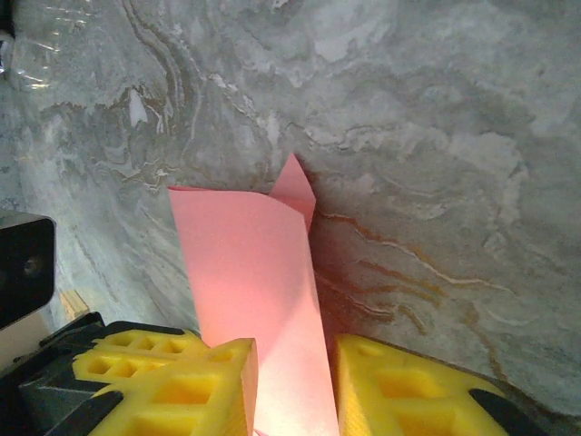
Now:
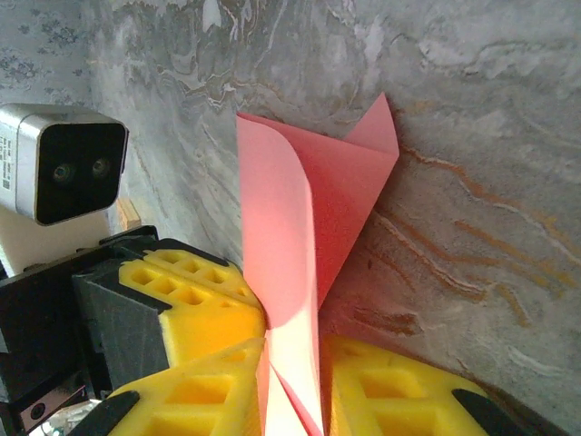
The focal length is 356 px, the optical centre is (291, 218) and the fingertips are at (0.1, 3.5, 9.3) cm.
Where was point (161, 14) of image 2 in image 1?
[90, 113]
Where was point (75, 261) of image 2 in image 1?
[17, 371]
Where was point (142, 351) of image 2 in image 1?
out of view
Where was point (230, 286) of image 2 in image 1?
[190, 352]
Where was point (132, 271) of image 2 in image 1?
[86, 363]
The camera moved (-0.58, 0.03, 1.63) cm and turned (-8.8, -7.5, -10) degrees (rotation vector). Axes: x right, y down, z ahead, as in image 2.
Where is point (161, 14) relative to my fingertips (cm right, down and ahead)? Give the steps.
In image 1: (90, 113)
Lens distortion: small
Corrected for the turn = (90, 113) rotated by (8.8, 7.5, 10) degrees = (162, 29)
Parallax in y = 29 - 14 = 15 px
Pixels from centre = 29 - 218 = -189 px
Depth = (focal length · move down - pixels from centre · move ahead) / parallax = (356 · 0.03 - (-189) · 1.63) / 15 = (10.68 - (-308.07)) / 15 = 318.75 / 15 = 21.2 cm
Right of the camera ≈ -7.9 cm
Down from the camera ≈ -12.2 cm
From the fingertips = (right, down, depth) - fingertips = (-7.9, -12.2, 21.2) - (0.1, 3.5, 9.3) = (-8.0, -15.7, 11.9) cm
If I closed now, would that point be between the fingertips? no
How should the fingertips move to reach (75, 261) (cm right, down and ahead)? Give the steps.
In image 1: (17, 371)
Lens distortion: small, but the shift is too small to rely on once the turn is undone
Depth by eye ≈ 14.9 cm
Right of the camera ≈ -9.2 cm
Down from the camera ≈ 1.8 cm
From the fingertips = (right, down, depth) - fingertips = (-9.2, 1.8, 14.9) - (0.1, 3.5, 9.3) = (-9.3, -1.7, 5.6) cm
If I closed now, would that point be between the fingertips? no
